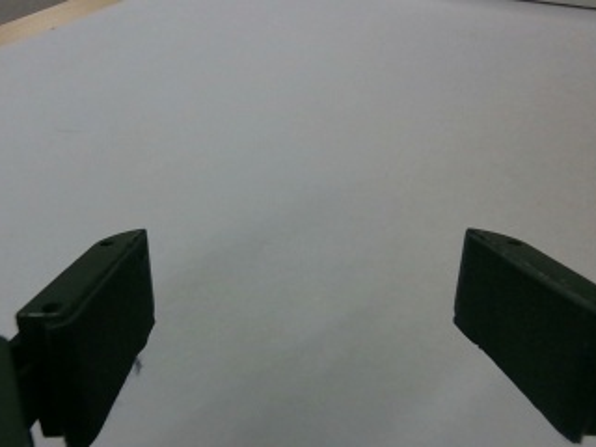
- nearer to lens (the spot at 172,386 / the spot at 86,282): the spot at 86,282
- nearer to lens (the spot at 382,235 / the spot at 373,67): the spot at 382,235
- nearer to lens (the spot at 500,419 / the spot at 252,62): the spot at 500,419
